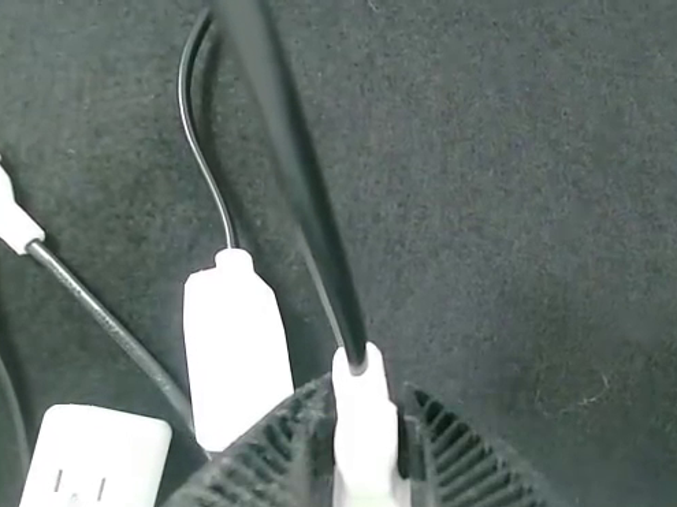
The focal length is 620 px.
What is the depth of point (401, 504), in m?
0.125
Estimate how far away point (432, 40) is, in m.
0.200
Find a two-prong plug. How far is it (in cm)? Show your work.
Position in the image: (364, 465)
Endpoints: (334, 440), (397, 440)
Size in the image = 397 - 334 = 63 px
Physical size ≈ 1.2 cm
Distance = focal length * physical size / size in the image = 620 * 1.2 / 63 = 11.8 cm
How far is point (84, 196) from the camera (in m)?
0.199
